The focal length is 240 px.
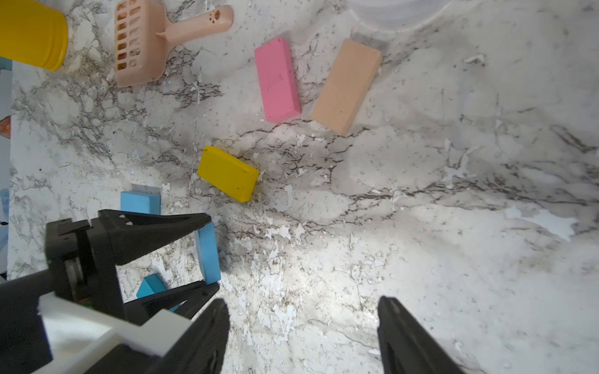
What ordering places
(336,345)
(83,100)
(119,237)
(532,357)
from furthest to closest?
(83,100) → (336,345) → (532,357) → (119,237)

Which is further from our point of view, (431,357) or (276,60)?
(276,60)

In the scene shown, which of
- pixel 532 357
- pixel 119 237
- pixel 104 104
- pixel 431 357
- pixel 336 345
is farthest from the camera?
pixel 104 104

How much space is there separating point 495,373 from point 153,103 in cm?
39.3

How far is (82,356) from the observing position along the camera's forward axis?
0.09m

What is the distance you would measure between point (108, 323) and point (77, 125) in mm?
399

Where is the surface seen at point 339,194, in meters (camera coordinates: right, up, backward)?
(0.033, -0.006, -0.196)

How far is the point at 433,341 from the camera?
74 mm

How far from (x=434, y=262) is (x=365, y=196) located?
0.210ft

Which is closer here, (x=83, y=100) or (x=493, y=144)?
(x=493, y=144)

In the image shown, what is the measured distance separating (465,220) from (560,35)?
0.11 meters

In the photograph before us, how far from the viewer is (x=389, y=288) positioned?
18.5cm

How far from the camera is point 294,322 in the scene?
8.62 inches

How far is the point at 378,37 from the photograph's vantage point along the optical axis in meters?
0.18

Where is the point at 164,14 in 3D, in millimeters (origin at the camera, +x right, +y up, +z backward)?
(-157, 186, -267)

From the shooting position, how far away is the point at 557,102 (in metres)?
0.14

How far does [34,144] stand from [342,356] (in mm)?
603

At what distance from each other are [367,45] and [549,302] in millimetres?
198

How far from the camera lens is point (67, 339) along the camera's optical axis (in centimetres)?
10.5

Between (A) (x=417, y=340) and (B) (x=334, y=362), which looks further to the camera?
(B) (x=334, y=362)

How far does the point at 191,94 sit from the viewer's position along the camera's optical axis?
25.9 centimetres

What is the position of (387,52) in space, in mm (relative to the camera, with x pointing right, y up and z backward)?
(66, 95, -176)

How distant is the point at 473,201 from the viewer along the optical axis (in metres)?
0.16
